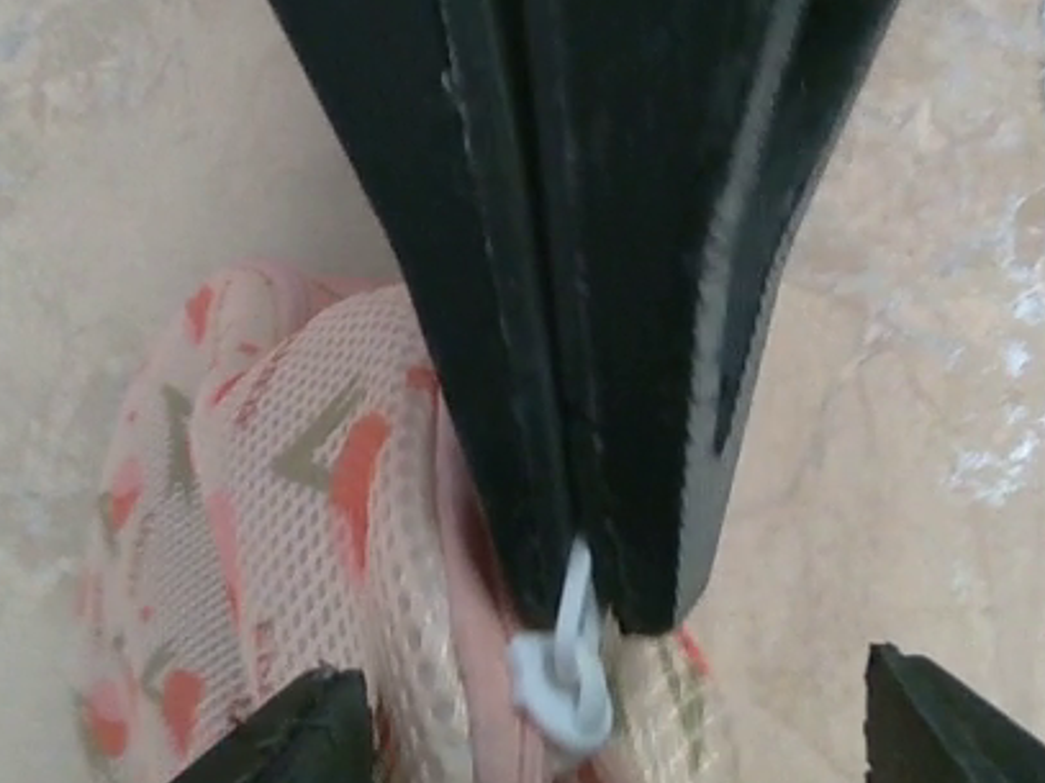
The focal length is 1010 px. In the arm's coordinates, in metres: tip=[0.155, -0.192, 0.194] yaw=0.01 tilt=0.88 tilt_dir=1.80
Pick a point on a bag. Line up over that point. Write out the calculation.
Bag: at (291, 527)
Going straight down, the gripper lands at: (613, 717)
Gap right in the image ≈ -0.039 m
Gap up in the image ≈ 0.021 m
Image right, in the arm's axes = (cos(yaw), sin(yaw)) = (cos(0.01), sin(0.01)) = (1.000, 0.010)
Image up, in the arm's axes = (-sin(yaw), cos(yaw)) = (-0.010, 1.000)
Move = gap right × image right + gap up × image up = -0.039 × (1.000, 0.010) + 0.021 × (-0.010, 1.000) = (-0.039, 0.021) m
Target = tip + move = (0.155, -0.192) + (-0.039, 0.021) = (0.116, -0.171) m
Length of the move = √((-0.039)² + 0.021²) = 0.044 m
Lined up before moving (within 0.02 m)? 0.044 ≥ 0.02, so no
